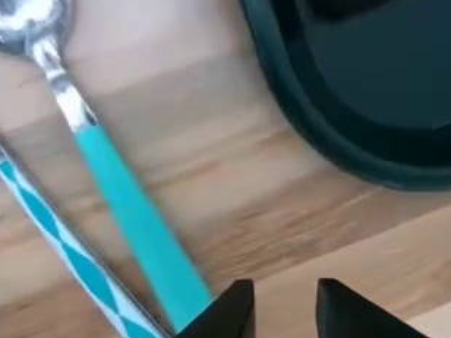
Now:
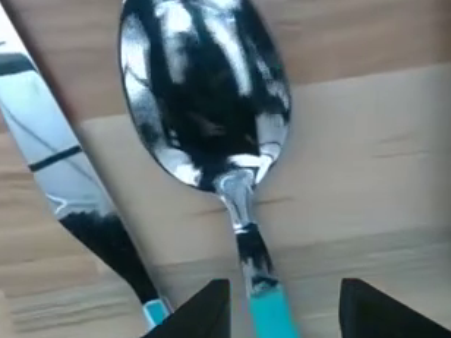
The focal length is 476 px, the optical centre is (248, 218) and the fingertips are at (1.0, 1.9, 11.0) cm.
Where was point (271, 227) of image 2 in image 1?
[82, 83]
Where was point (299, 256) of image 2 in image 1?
[110, 100]
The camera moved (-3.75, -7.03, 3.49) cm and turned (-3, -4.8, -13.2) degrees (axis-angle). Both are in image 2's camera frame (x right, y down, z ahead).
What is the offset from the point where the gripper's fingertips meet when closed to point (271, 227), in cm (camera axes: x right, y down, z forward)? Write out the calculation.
Match in image 1: (82, 83)
Lens distortion: small
With the camera's turn undone = (82, 83) rotated by (3, 4.8, 13.2) degrees = (160, 29)
Parallax in y = 29 - 227 = -198 px
Pixels from centre = 29 - 218 = -189 px
Depth = (focal length × move down - pixels from centre × move ahead) / parallax = (476 × (-7.03) - (-189) × 3.49) / (-198) = (-3346.28 - (-659.61)) / (-198) = -2686.67 / (-198) = 13.6 cm
Right of the camera = (x - centre x) × depth / focal length = (271 - 248) × 13.6 / 476 = 0.7 cm
Down from the camera = (y - centre y) × depth / focal length = (227 - 218) × 13.6 / 476 = 0.3 cm
Offset = (right, down, depth) - fingertips = (0.7, 0.3, 13.6) - (1.0, 1.9, 11.0) = (-0.3, -1.6, 2.6) cm
Between the fingers? no
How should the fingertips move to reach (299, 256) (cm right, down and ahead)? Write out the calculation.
Match in image 1: (110, 100)
Lens distortion: small
With the camera's turn undone = (110, 100) rotated by (3, 4.8, 13.2) degrees = (183, 52)
Parallax in y = 52 - 256 = -204 px
Pixels from centre = 52 - 218 = -166 px
Depth = (focal length × move down - pixels from centre × move ahead) / parallax = (476 × (-7.03) - (-166) × 3.49) / (-204) = (-3346.28 - (-579.34)) / (-204) = -2766.94 / (-204) = 13.6 cm
Right of the camera = (x - centre x) × depth / focal length = (299 - 248) × 13.6 / 476 = 1.5 cm
Down from the camera = (y - centre y) × depth / focal length = (256 - 218) × 13.6 / 476 = 1.1 cm
Offset = (right, down, depth) - fingertips = (1.5, 1.1, 13.6) - (1.0, 1.9, 11.0) = (0.5, -0.8, 2.6) cm
Between the fingers? no
